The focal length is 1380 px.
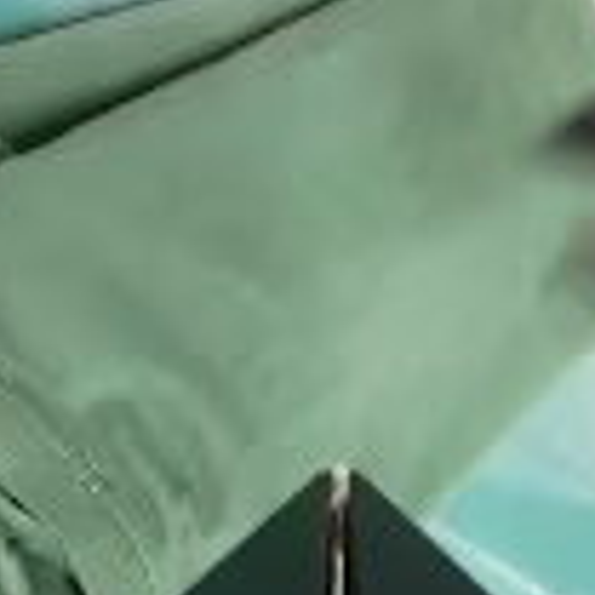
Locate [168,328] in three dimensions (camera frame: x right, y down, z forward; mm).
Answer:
(-42, 10, 454)

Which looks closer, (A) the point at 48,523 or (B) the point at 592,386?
(A) the point at 48,523

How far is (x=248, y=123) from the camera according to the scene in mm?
473

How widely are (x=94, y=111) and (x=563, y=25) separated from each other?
0.229 metres

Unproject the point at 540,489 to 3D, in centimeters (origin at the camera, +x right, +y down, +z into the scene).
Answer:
(10.3, 8.1, 58.2)

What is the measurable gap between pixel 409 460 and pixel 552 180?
0.136m

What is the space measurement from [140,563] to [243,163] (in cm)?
13.9

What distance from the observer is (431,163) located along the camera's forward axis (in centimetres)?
52.7

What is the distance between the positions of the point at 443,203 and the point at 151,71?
0.140 metres

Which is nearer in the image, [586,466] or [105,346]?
[105,346]

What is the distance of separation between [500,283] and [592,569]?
5.66 inches

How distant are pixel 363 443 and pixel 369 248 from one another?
2.87 inches

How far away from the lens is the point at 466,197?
54.0cm

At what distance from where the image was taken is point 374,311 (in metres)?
0.515

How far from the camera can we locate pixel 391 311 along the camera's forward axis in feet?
1.708

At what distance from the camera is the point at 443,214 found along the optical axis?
533 mm

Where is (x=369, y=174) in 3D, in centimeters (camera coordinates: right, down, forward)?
(2.6, -4.5, 50.7)

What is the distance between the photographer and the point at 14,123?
16.44 inches

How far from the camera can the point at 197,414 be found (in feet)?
1.516

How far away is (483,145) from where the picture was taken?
54.4 centimetres
